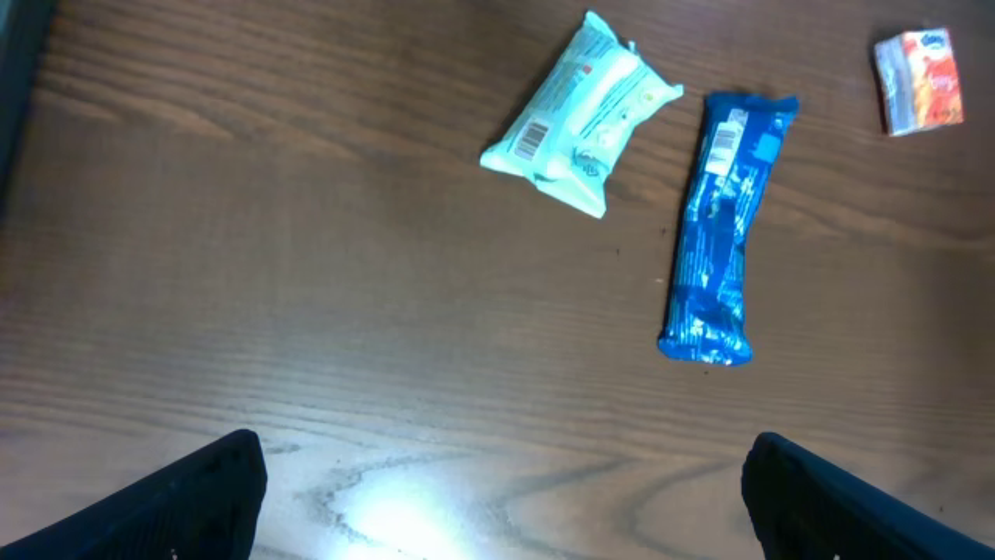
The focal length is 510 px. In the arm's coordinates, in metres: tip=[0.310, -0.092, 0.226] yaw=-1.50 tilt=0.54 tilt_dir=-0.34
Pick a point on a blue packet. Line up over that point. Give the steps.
Blue packet: pixel (748, 122)
Spot straight below the gripper: (414, 344)
Offset right in the picture ≈ 0.219 m
Offset up in the picture ≈ 0.153 m
Picture right, in the arm's axes = (cos(yaw), sin(yaw)) = (cos(-1.50), sin(-1.50)) = (0.071, -0.997)
Picture up, in the arm's axes = (-sin(yaw), cos(yaw)) = (0.997, 0.071)
Move = offset right × picture right + offset up × picture up = 0.219 × (0.071, -0.997) + 0.153 × (0.997, 0.071) = (0.168, -0.207) m
New position = tip + move = (0.310, -0.092) + (0.168, -0.207) = (0.478, -0.299) m
Distance to move = √(0.168² + (-0.207)²) = 0.267 m
Lined up to begin with (within 0.02 m)? 0.267 ≥ 0.02, so no
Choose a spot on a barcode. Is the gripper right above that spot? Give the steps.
Barcode: pixel (530, 140)
Spot straight below the gripper: (414, 344)
Offset right in the picture ≈ 0.066 m
Offset up in the picture ≈ 0.128 m
Picture right, in the arm's axes = (cos(yaw), sin(yaw)) = (cos(-1.50), sin(-1.50)) = (0.071, -0.997)
Picture up, in the arm's axes = (-sin(yaw), cos(yaw)) = (0.997, 0.071)
Move = offset right × picture right + offset up × picture up = 0.066 × (0.071, -0.997) + 0.128 × (0.997, 0.071) = (0.132, -0.057) m
New position = tip + move = (0.310, -0.092) + (0.132, -0.057) = (0.442, -0.149) m
Distance to move = √(0.132² + (-0.057)²) = 0.144 m
Lined up (within 0.02 m)? 0.144 ≥ 0.02, so no
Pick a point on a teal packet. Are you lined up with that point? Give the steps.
Teal packet: pixel (602, 92)
Spot straight below the gripper: (414, 344)
Offset right in the picture ≈ 0.111 m
Offset up in the picture ≈ 0.161 m
Picture right, in the arm's axes = (cos(yaw), sin(yaw)) = (cos(-1.50), sin(-1.50)) = (0.071, -0.997)
Picture up, in the arm's axes = (-sin(yaw), cos(yaw)) = (0.997, 0.071)
Move = offset right × picture right + offset up × picture up = 0.111 × (0.071, -0.997) + 0.161 × (0.997, 0.071) = (0.168, -0.099) m
New position = tip + move = (0.310, -0.092) + (0.168, -0.099) = (0.478, -0.191) m
Distance to move = √(0.168² + (-0.099)²) = 0.195 m
Lined up (within 0.02 m)? 0.195 ≥ 0.02, so no
